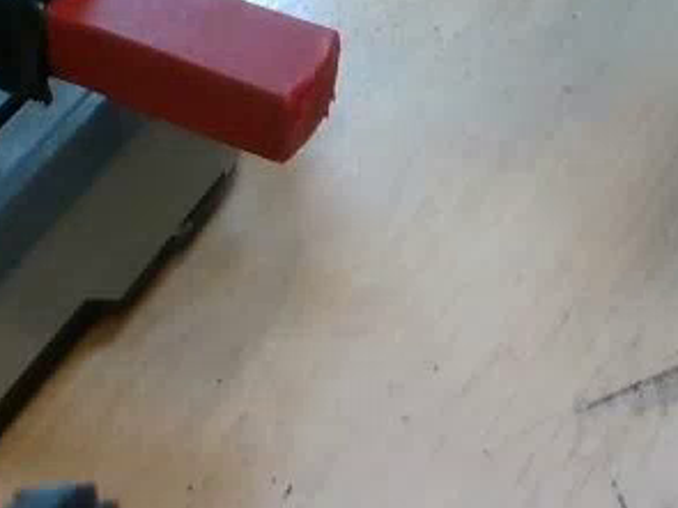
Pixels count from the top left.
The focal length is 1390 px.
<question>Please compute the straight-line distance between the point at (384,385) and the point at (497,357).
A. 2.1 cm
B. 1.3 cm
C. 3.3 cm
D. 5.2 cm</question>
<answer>C</answer>
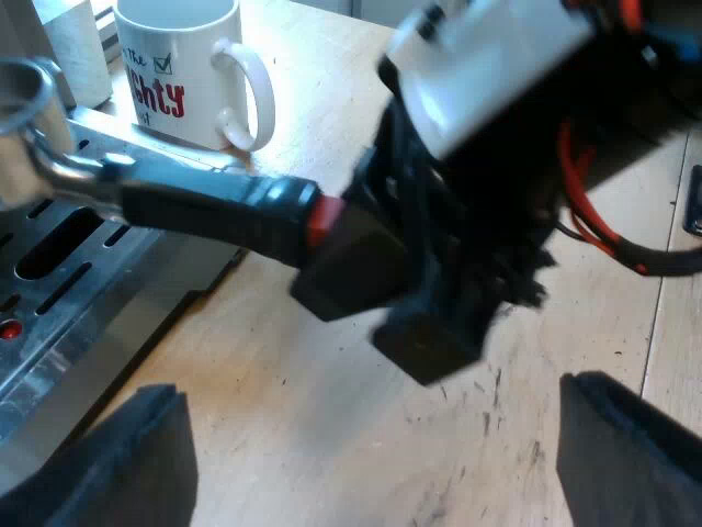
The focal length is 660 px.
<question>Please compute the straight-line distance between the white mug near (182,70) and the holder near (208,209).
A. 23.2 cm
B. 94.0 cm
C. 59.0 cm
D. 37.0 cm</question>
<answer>A</answer>
